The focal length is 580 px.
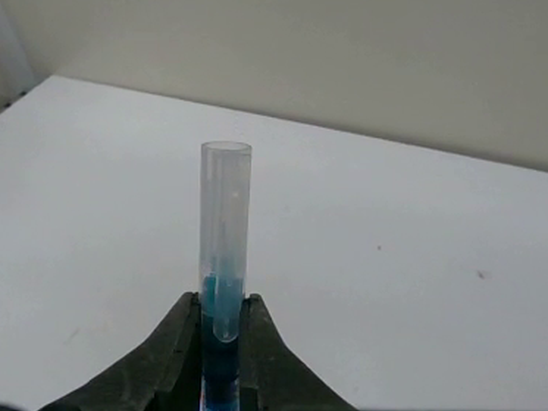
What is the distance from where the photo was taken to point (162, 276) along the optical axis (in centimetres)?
47.5

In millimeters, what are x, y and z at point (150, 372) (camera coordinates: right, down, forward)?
(-20, 27, 91)

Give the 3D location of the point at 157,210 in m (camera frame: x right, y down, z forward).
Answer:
(-0.109, 0.005, 0.537)

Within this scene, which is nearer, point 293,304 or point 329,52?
point 293,304

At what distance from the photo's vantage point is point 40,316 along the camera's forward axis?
0.451 metres

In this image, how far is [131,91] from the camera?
708 mm

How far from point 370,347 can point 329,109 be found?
276 mm

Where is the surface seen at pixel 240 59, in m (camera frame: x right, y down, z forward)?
(-0.036, -0.152, 0.610)

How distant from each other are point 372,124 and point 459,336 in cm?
25.3

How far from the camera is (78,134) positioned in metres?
0.645

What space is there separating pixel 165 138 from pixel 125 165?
56mm

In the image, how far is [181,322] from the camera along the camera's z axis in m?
0.120

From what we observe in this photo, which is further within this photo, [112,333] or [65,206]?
[65,206]

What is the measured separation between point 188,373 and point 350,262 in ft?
1.223

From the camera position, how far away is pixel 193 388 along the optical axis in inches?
4.68

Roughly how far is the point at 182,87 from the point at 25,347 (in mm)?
356

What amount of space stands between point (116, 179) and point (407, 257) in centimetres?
29.5

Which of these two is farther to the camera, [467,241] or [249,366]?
[467,241]

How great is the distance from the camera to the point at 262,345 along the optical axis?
0.105 m

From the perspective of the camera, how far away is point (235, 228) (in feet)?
0.416

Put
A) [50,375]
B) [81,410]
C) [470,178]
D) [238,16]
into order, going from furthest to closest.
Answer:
[238,16]
[470,178]
[50,375]
[81,410]

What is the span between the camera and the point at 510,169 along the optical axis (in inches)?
21.47

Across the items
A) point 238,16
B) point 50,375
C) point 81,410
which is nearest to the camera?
point 81,410
